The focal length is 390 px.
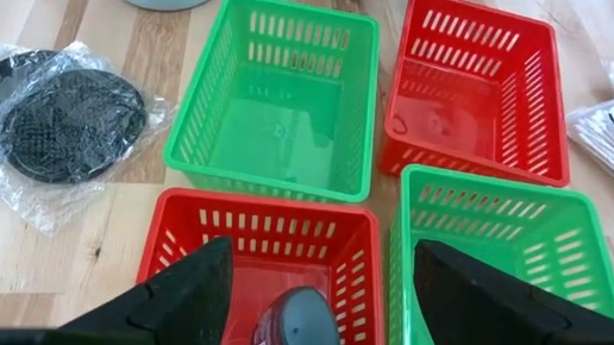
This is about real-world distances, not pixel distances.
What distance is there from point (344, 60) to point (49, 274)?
25.1 centimetres

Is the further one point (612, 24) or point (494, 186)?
point (612, 24)

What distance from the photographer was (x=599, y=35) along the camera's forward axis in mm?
411

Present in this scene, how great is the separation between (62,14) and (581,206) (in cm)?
41.0

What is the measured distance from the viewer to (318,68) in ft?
1.04

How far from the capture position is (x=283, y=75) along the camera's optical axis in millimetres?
321

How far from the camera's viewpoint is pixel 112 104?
0.886 feet

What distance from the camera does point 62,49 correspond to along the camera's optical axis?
30.4cm

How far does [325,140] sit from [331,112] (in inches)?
1.12

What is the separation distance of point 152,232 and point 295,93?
17.4 centimetres

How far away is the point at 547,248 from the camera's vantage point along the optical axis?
0.803ft

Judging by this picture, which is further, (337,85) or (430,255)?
(337,85)

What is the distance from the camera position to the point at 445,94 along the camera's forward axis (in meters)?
0.34

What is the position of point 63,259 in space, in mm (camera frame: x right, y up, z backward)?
(-147, -53, -222)

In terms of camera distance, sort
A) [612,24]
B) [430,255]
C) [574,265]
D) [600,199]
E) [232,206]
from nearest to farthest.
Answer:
[430,255] < [232,206] < [574,265] < [600,199] < [612,24]

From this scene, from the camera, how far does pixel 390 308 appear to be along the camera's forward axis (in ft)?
0.70

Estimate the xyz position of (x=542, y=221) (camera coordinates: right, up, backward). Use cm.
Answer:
(14.5, -3.1, -24.5)
